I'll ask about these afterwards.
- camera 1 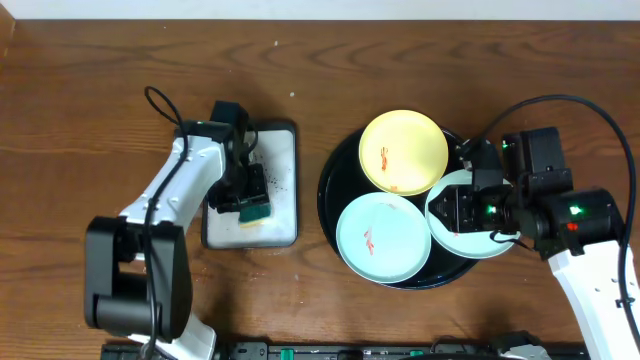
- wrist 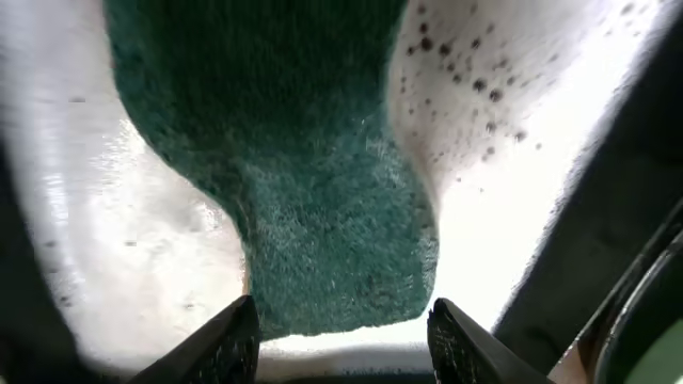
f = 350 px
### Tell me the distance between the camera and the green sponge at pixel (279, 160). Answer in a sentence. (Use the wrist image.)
The z-distance from the camera to the green sponge at pixel (279, 160) is 10 cm.

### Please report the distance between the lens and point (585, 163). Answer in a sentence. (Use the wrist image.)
Judging by eye, point (585, 163) is 11 cm from the camera.

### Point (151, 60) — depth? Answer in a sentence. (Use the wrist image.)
The distance from the camera to point (151, 60) comes out to 8 cm.

